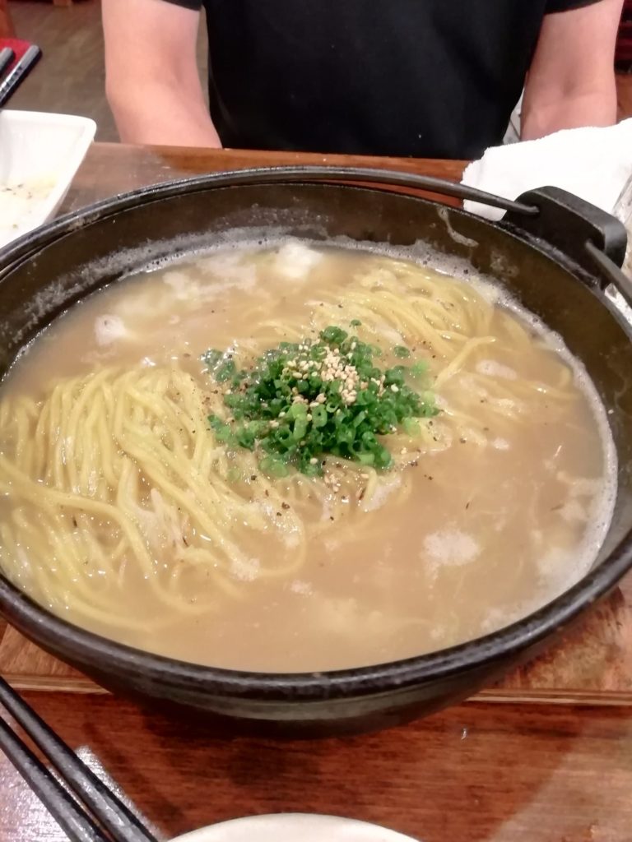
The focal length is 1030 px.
How far back from the lens is the chopped green onion?
A: 0.225 m
B: 0.384 m
B
I need the length of the chopped green onion.
A: 0.085 m
B: 0.044 m
C: 0.012 m
D: 0.023 m
A
